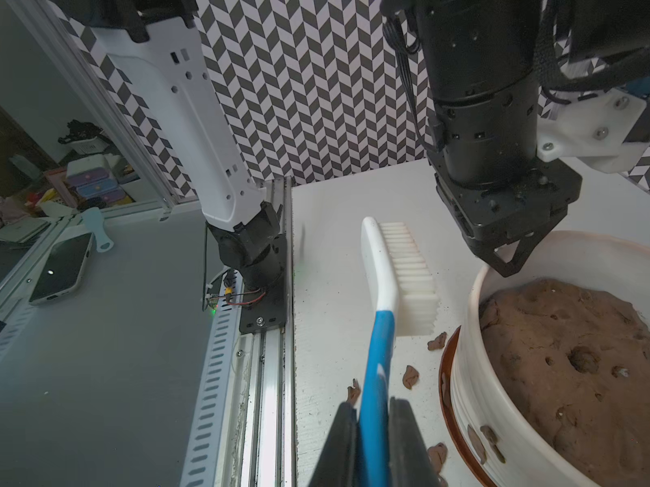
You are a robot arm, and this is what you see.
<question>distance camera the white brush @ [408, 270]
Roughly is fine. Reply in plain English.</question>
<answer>The white brush @ [408, 270] is at a depth of 12 centimeters.</answer>
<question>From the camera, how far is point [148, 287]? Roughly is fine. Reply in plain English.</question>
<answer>The range from the camera to point [148, 287] is 51 centimeters.</answer>
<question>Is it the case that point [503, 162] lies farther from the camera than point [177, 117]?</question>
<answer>no</answer>
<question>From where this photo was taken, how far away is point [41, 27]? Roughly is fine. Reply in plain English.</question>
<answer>The range from the camera to point [41, 27] is 47 centimeters.</answer>
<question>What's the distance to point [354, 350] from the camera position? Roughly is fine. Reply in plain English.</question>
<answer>In this image, the depth of point [354, 350] is roughly 37 centimeters.</answer>
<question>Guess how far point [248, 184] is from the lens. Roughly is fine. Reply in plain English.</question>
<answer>The z-distance from the camera to point [248, 184] is 36 centimeters.</answer>
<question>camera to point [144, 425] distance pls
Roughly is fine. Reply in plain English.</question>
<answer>Point [144, 425] appears at a camera distance of 35 centimeters.</answer>
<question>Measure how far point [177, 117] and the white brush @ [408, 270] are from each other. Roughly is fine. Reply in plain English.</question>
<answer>Point [177, 117] and the white brush @ [408, 270] are 26 centimeters apart.</answer>
